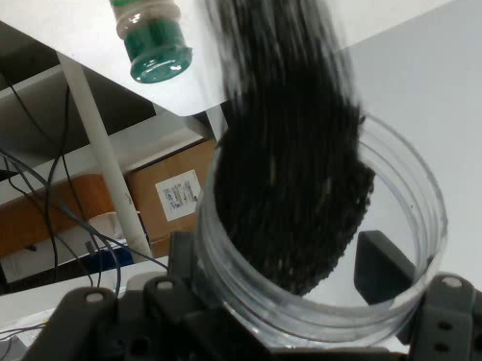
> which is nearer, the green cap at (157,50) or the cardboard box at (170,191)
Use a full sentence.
Comparing how far the green cap at (157,50) and the cardboard box at (170,191) are from the camera, the nearer is the green cap.
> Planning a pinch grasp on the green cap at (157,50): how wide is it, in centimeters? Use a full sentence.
Measured across, the green cap at (157,50) comes to 3.2 centimeters.
